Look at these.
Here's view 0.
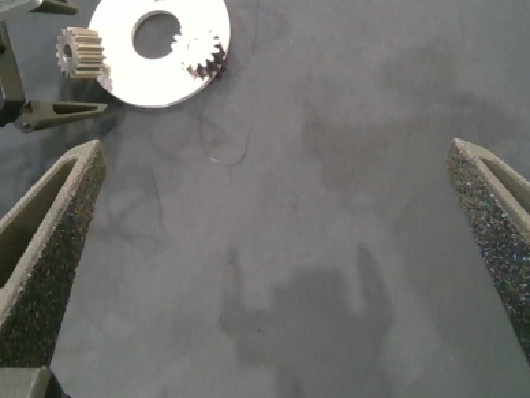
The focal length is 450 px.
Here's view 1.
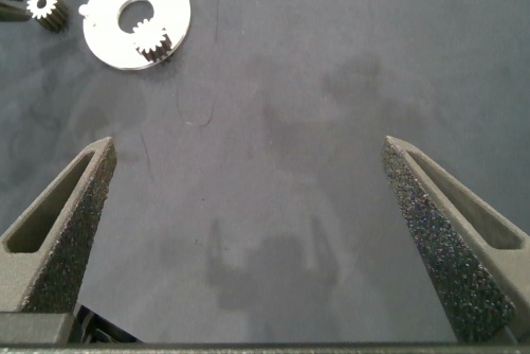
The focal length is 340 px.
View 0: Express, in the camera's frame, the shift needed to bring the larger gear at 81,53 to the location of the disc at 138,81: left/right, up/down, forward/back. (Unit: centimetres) Right 4.4 centimeters; down 1.9 centimeters; forward 2.4 centimeters.
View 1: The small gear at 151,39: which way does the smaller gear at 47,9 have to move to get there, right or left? Right.
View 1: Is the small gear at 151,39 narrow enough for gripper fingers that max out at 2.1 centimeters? Nope.
